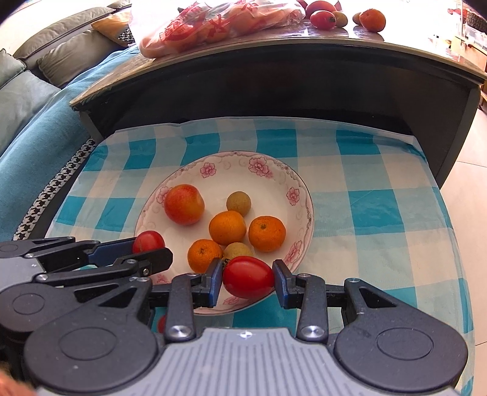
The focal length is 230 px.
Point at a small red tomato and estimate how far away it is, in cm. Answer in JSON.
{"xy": [247, 277], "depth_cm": 12.5}
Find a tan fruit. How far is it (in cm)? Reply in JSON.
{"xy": [239, 202], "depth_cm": 22.4}
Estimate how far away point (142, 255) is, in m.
0.150
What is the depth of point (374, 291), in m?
0.075
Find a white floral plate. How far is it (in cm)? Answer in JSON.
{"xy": [278, 193], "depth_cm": 23.7}
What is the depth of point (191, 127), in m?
0.316
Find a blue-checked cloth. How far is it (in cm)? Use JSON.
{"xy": [383, 224], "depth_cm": 19.9}
